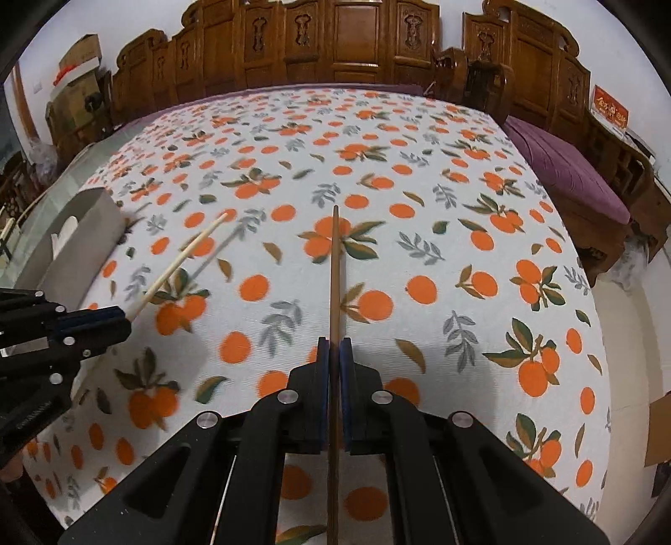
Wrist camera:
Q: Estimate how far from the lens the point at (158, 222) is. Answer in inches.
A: Roughly 8.5 in.
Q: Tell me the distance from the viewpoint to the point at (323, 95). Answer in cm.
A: The camera is 41.6 cm from the point at (323, 95).
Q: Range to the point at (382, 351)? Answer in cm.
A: 14.0 cm from the camera.
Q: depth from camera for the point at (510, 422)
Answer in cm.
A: Depth: 10.8 cm.
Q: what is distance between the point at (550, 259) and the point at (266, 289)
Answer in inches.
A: I'd say 9.6 in.
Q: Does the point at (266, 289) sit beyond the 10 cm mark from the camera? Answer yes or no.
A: Yes.
